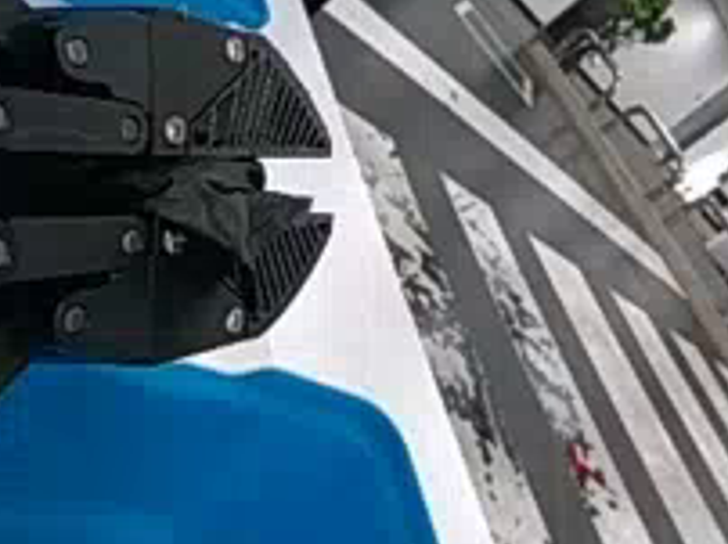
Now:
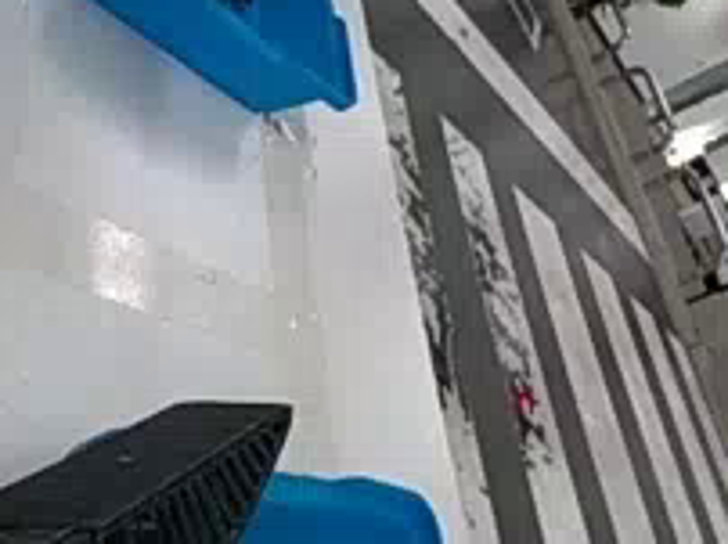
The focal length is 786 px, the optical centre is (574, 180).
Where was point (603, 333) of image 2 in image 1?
[649, 370]
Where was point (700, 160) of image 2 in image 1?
[717, 191]
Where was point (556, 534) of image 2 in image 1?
out of view
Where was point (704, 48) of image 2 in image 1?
[698, 79]
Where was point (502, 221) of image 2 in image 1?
[523, 269]
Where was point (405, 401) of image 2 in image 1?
[380, 355]
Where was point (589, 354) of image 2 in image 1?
[637, 393]
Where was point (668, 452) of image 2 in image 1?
out of view
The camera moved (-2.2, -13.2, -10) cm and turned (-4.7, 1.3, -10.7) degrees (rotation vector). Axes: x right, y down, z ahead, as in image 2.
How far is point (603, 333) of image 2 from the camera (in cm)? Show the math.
In image 1: (649, 370)
Lens distortion: small
Corrected for the turn = (649, 370) rotated by (4.7, -1.3, 10.7) degrees = (600, 312)
Disparity in y = 312 - 333 = -21 px
Pixels from centre = 312 - 180 = 132 px
Depth = (focal length * move down - pixels from centre * move ahead) / disparity = (786 * (-13.2) - 132 * (-10)) / (-21) = (-10375.2 - (-1320)) / (-21) = -9055.2 / (-21) = 431.2 cm
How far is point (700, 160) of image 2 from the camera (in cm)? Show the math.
In image 1: (717, 191)
Lens distortion: small
Corrected for the turn = (717, 191) rotated by (4.7, -1.3, 10.7) degrees = (700, 152)
Disparity in y = 152 - 160 = -8 px, too small to triangulate
Depth by eye ≈ 853.8 cm
